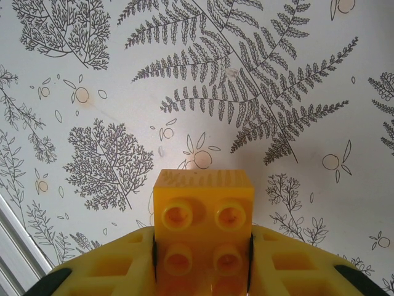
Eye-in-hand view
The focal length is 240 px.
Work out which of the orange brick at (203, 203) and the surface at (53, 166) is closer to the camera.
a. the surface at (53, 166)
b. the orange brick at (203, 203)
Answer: b
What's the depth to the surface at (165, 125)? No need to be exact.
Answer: 5 inches.
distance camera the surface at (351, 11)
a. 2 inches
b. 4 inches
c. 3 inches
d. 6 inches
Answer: b
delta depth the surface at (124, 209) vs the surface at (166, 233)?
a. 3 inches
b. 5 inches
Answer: a
